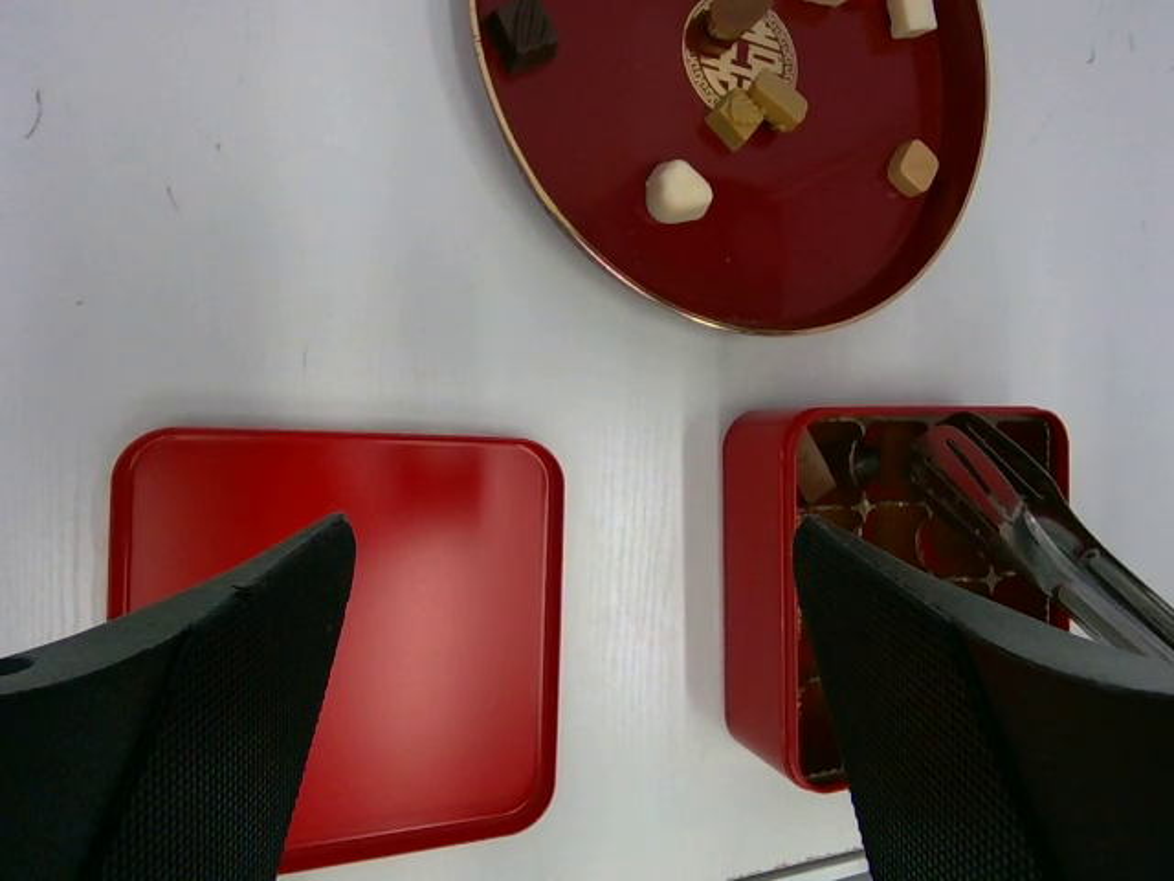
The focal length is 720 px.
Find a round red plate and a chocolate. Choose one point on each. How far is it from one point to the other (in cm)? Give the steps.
Round red plate: pixel (809, 243), depth ~ 39.3 cm
Chocolate: pixel (520, 26), depth ~ 32.2 cm
Gap in the image plane ~ 17.1 cm
Depth gap = 39.3 - 32.2 = 7.1 cm
Distance = sqrt(gap in the image plane**2 + depth gap**2) = sqrt(17.1**2 + 7.1**2) = 18.5 cm
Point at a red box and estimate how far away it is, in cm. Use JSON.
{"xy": [776, 711], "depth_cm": 34.2}
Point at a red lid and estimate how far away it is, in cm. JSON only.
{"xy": [433, 742], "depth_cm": 32.8}
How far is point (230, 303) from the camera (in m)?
0.298
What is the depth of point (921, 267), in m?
0.394
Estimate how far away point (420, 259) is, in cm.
32.5
